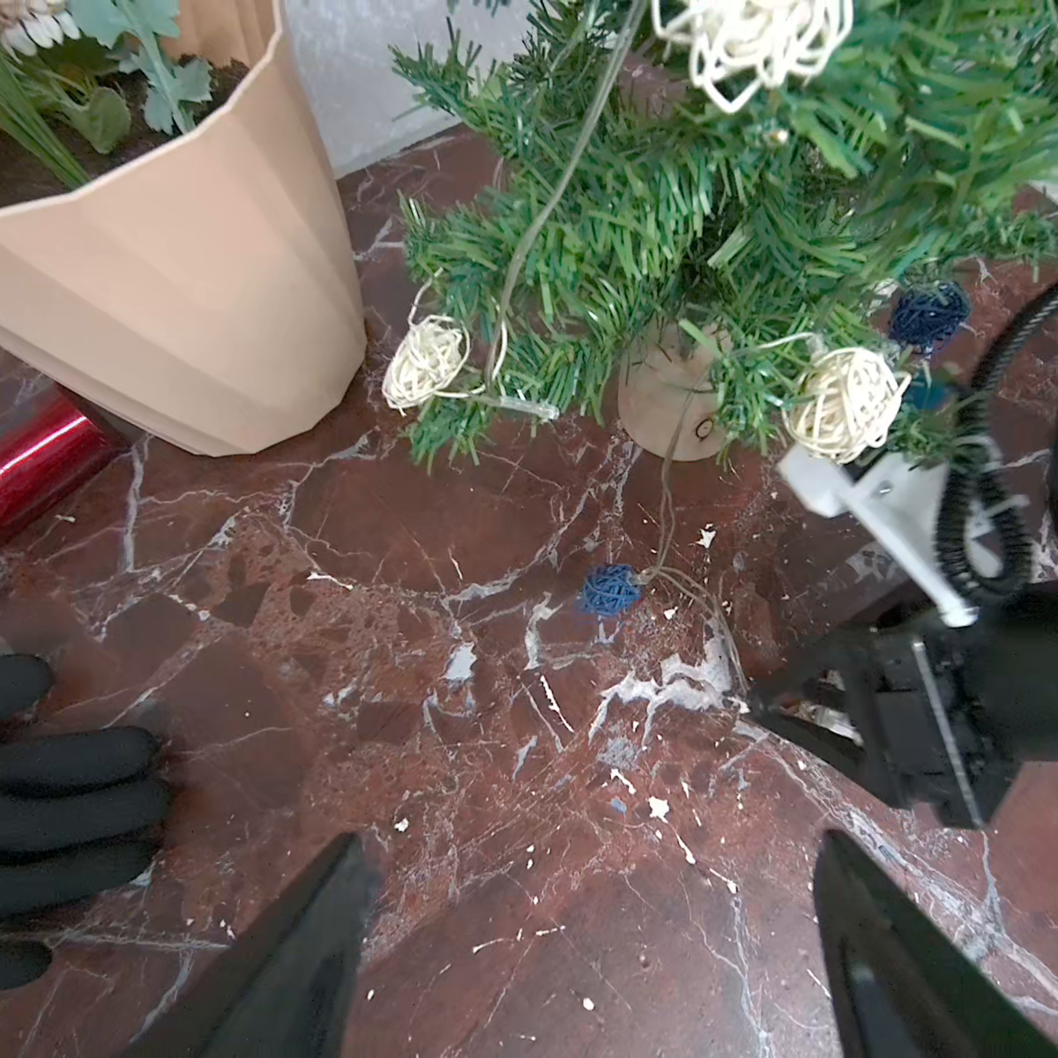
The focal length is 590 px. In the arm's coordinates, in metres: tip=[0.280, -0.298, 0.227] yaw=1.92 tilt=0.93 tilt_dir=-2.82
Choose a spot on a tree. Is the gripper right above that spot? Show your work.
Tree: pixel (740, 226)
Going straight down, the gripper lands at: (573, 850)
Offset right in the picture: about 0.048 m
Offset up in the picture: about 0.159 m
Picture right, in the arm's axes = (cos(yaw), sin(yaw)) = (cos(1.92), sin(1.92)) = (-0.342, 0.940)
Picture up, in the arm's axes = (-sin(yaw), cos(yaw)) = (-0.940, -0.342)
Move = offset right * picture right + offset up * picture up = 0.048 * (-0.342, 0.940) + 0.159 * (-0.940, -0.342) = (-0.166, -0.009) m
New position = tip + move = (0.280, -0.298) + (-0.166, -0.009) = (0.114, -0.307) m
Distance to move = sqrt((-0.166)^2 + (-0.009)^2) = 0.166 m
Lined up (within 0.02 m)? 0.166 >= 0.02, so no
